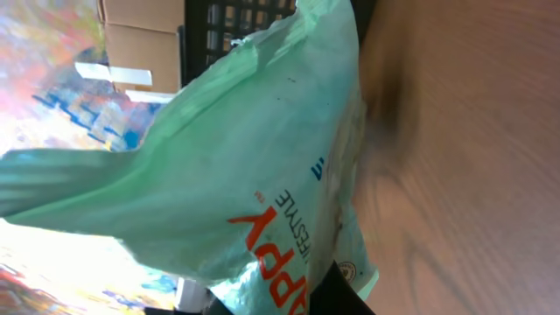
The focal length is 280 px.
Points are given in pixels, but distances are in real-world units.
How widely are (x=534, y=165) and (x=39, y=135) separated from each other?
1.271m

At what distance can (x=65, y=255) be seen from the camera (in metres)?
1.455

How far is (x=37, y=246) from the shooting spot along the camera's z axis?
1.411 metres

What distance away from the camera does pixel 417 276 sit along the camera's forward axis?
0.832ft

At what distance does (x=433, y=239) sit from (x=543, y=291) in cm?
8.8

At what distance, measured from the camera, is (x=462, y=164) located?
0.219 m

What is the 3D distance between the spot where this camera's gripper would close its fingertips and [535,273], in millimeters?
162

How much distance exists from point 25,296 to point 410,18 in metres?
2.267

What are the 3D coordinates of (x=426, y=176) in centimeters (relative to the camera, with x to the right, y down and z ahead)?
(13.7, 1.8, 26.0)

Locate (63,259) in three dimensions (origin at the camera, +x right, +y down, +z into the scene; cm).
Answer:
(-111.9, 54.0, 147.0)

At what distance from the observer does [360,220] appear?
1.250 ft

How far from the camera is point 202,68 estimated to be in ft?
1.406

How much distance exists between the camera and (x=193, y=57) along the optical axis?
0.415 metres

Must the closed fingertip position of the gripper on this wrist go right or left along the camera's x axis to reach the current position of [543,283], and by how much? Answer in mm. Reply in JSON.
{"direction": "right", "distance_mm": 145}

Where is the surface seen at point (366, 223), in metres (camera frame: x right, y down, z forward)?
(0.114, 0.086, 0.363)

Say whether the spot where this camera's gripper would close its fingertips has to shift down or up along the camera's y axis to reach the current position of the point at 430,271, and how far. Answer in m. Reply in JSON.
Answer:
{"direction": "down", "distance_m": 0.063}

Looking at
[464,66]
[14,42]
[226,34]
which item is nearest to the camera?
[464,66]

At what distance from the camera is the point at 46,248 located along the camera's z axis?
4.663 ft

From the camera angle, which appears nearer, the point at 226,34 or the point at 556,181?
the point at 556,181

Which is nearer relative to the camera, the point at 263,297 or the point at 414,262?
the point at 263,297

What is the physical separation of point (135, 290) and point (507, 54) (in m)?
1.946

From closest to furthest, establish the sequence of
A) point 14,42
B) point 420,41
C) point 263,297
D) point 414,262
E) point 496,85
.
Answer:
point 263,297
point 496,85
point 414,262
point 420,41
point 14,42

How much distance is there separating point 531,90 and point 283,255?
0.648 ft

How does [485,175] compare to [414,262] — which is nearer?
[485,175]

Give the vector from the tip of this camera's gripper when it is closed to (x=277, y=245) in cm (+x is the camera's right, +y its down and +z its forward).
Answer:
(0.0, -1.4, -2.7)

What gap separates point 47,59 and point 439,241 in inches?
42.90

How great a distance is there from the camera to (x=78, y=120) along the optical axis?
95.5cm
